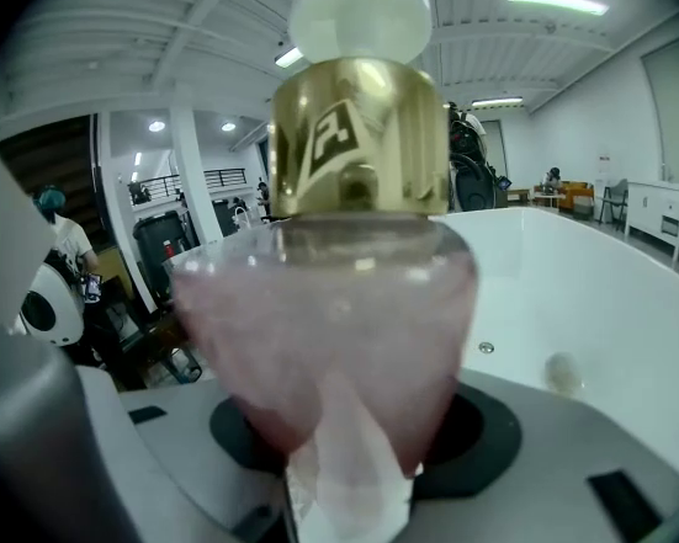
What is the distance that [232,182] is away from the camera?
298.04 inches

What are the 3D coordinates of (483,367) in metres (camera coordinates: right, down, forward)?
(0.544, 0.375, 0.546)

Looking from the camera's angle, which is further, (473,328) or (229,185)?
(229,185)

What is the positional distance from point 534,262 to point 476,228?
41.9cm

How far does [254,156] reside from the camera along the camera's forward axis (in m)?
7.755

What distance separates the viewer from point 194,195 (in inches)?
68.54

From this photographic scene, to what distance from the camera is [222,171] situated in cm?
709.9

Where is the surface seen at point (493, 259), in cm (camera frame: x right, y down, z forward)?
(96.5, -7.8, 94.8)

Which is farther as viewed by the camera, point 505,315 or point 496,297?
point 496,297

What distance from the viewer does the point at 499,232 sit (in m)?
0.905

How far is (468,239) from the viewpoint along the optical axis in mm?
1012

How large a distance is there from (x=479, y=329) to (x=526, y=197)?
534.8cm

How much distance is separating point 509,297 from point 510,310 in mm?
126

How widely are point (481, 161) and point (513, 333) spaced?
52.18 inches

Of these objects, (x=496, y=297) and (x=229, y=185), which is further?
(x=229, y=185)

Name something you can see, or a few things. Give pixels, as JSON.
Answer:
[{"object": "bottle", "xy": [330, 313]}, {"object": "bathtub", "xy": [615, 313]}]

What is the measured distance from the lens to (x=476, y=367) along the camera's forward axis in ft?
1.843

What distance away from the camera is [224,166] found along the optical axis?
7.154 metres
